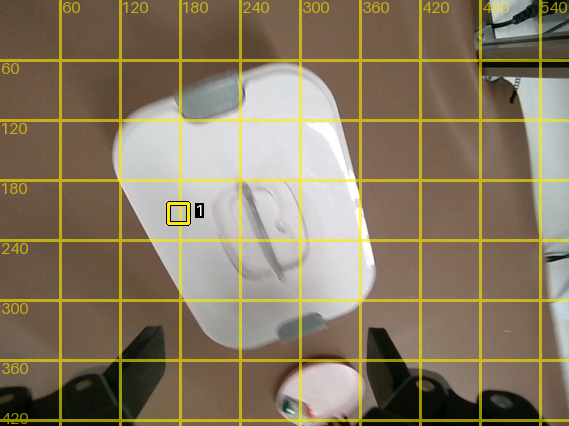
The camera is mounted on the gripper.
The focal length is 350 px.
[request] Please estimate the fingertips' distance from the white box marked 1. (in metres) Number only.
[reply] 0.236
